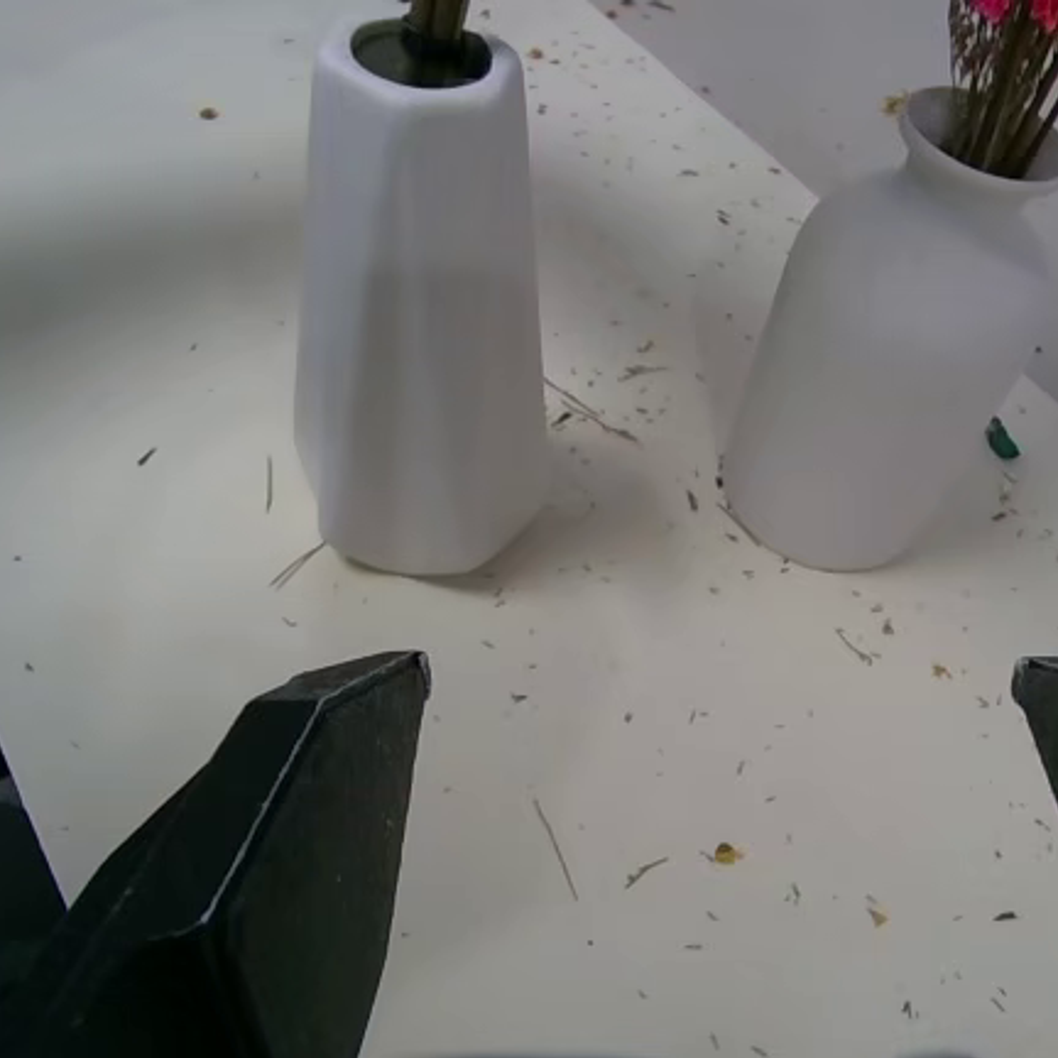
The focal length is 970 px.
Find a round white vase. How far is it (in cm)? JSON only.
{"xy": [904, 324], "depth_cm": 26.1}
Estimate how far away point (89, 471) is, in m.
0.30
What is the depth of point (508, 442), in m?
0.27
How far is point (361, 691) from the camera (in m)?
0.08
